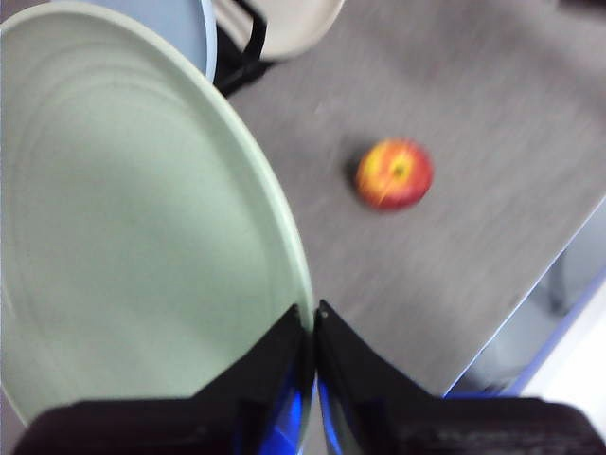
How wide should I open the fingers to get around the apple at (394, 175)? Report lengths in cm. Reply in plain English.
The real width of the apple at (394, 175) is roughly 7.2 centimetres.
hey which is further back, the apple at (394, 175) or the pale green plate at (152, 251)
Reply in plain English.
Depth comparison of the apple at (394, 175) and the pale green plate at (152, 251): the farther is the apple.
